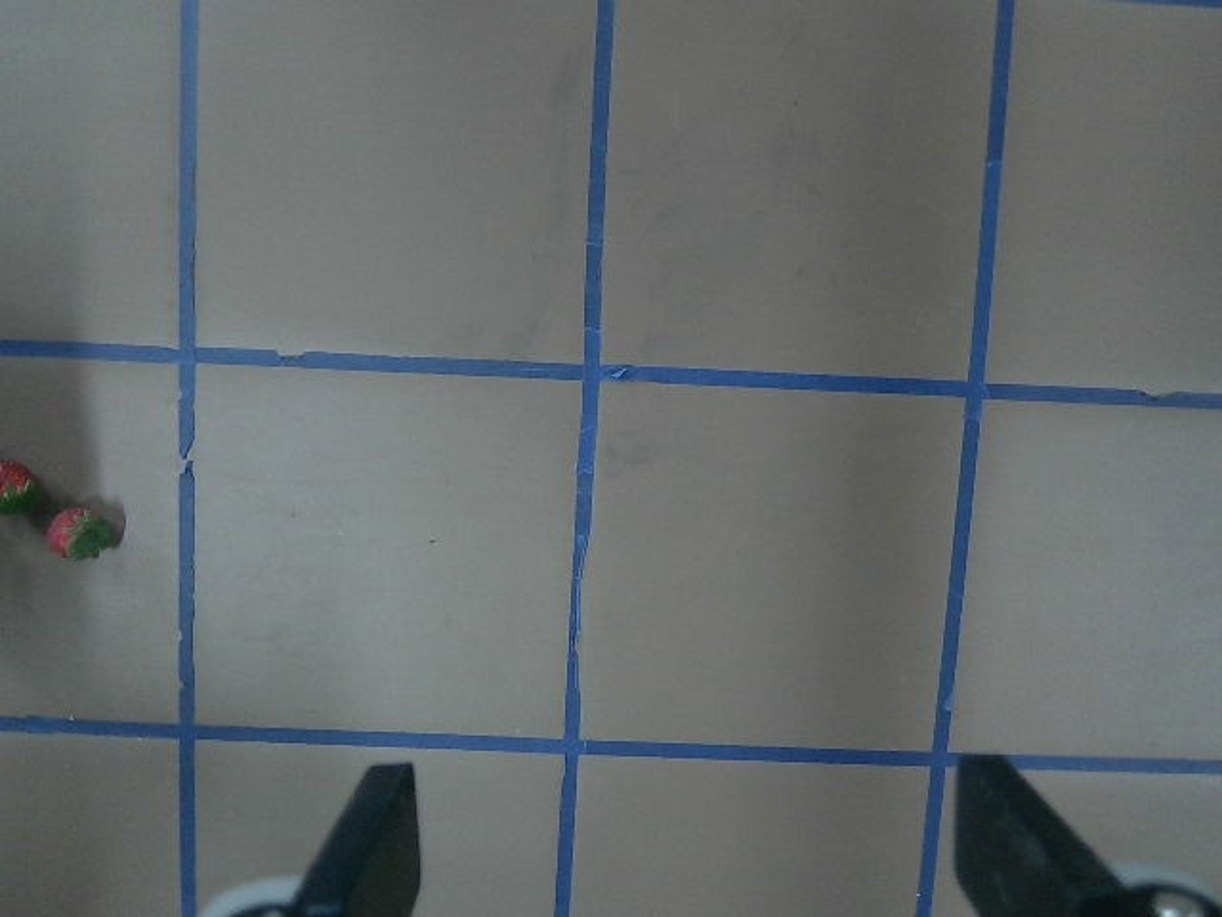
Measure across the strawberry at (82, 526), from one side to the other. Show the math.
Physical span ≈ 2.9 cm
Edges: (82, 509), (82, 558)
Apparent span = 558 - 509 = 49 px
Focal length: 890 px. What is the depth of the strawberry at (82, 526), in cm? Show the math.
Depth = focal length × physical span / apparent span = 890 × 2.9 / 49 = 52.7 cm
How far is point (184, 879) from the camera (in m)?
0.568
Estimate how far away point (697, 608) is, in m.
0.557
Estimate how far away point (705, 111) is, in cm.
52.5
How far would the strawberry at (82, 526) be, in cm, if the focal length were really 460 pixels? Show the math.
Depth = focal length × physical span / apparent span = 460 × 2.9 / 49 = 27.2 cm
